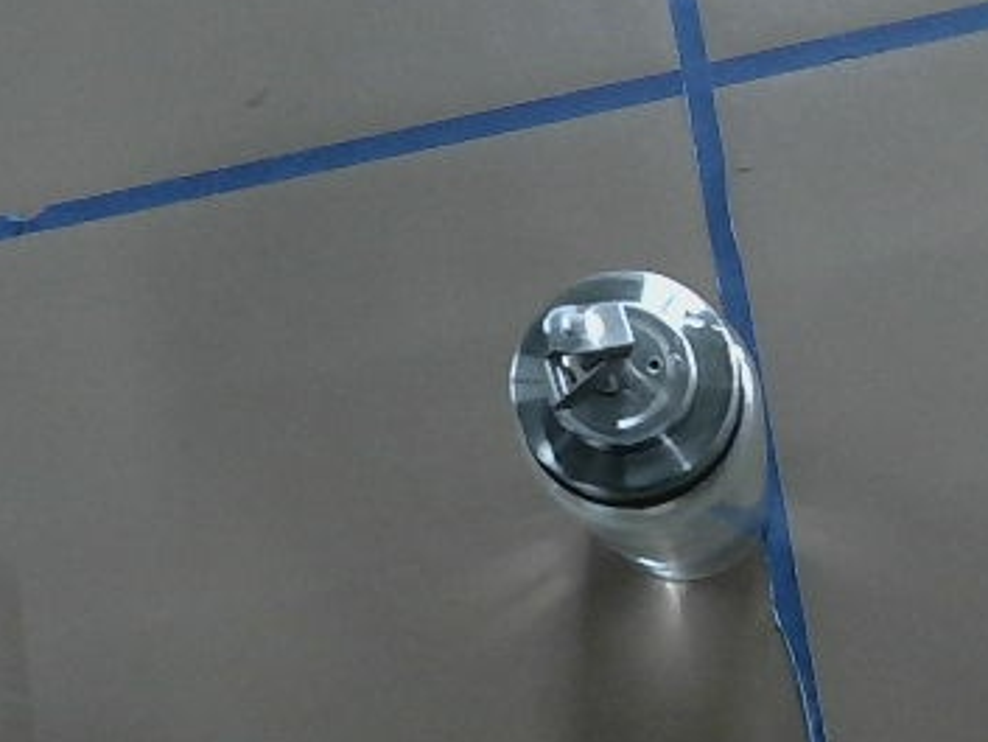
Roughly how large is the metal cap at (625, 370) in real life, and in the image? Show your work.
True size: about 5.4 cm
Edge pixels: (625, 273), (625, 505)
Size in pixels = 505 - 273 = 232 px
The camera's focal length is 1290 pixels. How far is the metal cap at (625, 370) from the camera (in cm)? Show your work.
Depth = focal length * true size / size in pixels = 1290 * 5.4 / 232 = 30.0 cm
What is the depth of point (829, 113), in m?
0.46
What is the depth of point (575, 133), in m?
0.47
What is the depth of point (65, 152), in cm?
50.7
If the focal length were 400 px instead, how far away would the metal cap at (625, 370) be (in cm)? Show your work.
Depth = focal length * true size / size in pixels = 400 * 5.4 / 232 = 9.3 cm
